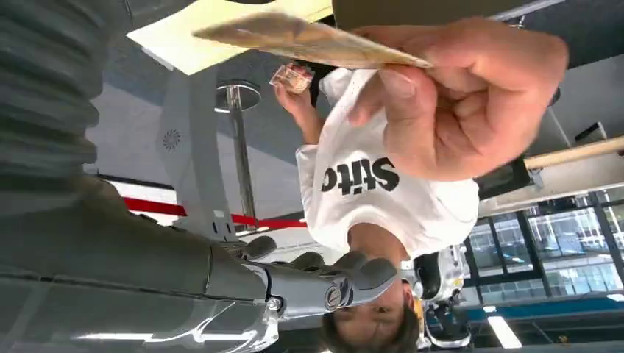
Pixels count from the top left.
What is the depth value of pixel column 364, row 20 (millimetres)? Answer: 182mm
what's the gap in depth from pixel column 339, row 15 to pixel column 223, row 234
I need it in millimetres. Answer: 1229mm
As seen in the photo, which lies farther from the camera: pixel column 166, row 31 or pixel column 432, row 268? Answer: Pixel column 432, row 268
